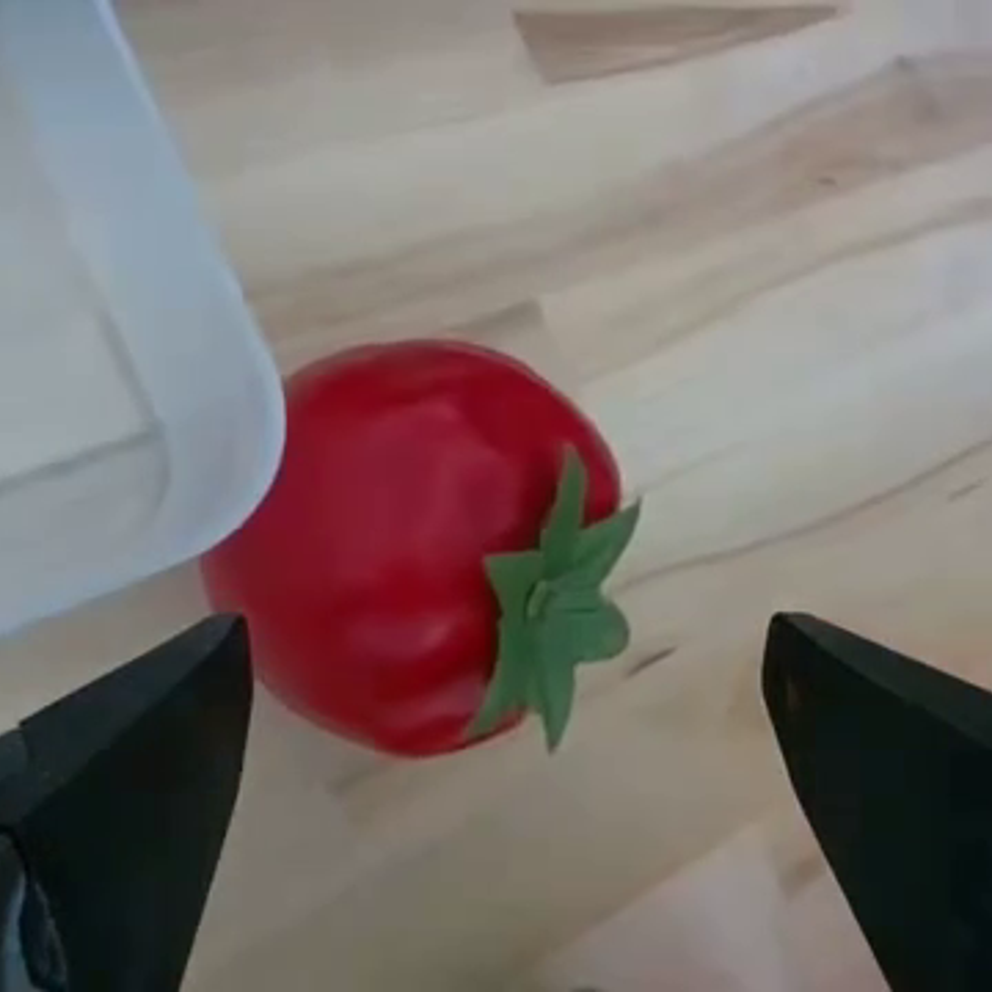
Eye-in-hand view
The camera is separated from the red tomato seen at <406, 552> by 12.5 cm.
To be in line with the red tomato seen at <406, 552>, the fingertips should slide 1.3 cm to the left.
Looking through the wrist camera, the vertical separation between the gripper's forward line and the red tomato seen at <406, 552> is 0.6 cm up.
